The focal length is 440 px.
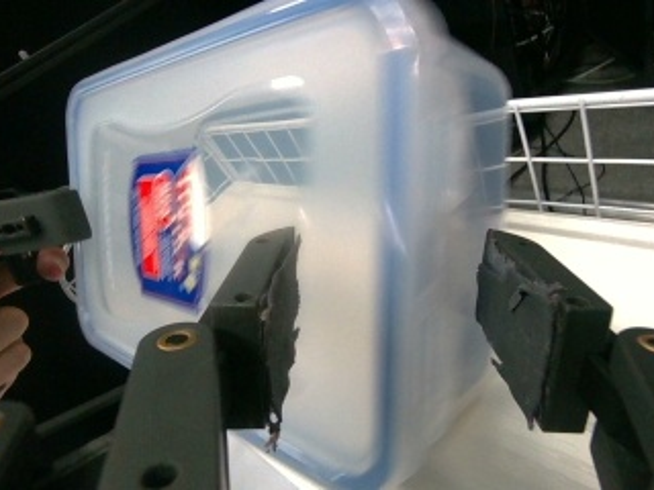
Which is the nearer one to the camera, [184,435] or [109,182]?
[184,435]

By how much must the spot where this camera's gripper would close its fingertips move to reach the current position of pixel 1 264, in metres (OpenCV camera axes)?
(-0.189, 0.002, 0.132)

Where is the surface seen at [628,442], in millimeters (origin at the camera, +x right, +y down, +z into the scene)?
(45, 30, 64)

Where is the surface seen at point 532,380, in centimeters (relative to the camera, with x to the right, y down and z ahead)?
(3.9, 2.6, 8.2)

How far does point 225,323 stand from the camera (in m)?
0.07

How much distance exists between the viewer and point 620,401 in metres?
0.07

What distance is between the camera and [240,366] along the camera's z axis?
7.3 centimetres

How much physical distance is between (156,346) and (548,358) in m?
0.07

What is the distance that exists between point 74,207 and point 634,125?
1.70 metres

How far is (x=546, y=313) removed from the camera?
7.7 cm

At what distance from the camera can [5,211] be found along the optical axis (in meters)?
0.20

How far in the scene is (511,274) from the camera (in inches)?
3.58

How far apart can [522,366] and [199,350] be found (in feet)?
0.20

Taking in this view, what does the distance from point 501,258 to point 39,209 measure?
19.1 cm

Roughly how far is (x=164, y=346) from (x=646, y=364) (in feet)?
0.23

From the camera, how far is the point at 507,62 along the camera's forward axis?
141.8cm

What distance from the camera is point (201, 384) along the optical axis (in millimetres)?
56

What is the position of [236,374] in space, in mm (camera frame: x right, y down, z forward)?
(-15, 21, 74)

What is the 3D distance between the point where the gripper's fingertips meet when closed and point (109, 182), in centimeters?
18.6

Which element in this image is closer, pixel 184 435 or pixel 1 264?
pixel 184 435

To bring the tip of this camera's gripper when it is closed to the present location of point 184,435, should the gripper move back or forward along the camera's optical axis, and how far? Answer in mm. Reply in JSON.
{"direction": "back", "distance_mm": 63}

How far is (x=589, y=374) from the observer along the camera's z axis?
0.241 feet

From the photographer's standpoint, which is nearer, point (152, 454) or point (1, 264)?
point (152, 454)

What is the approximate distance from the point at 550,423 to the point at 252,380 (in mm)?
55
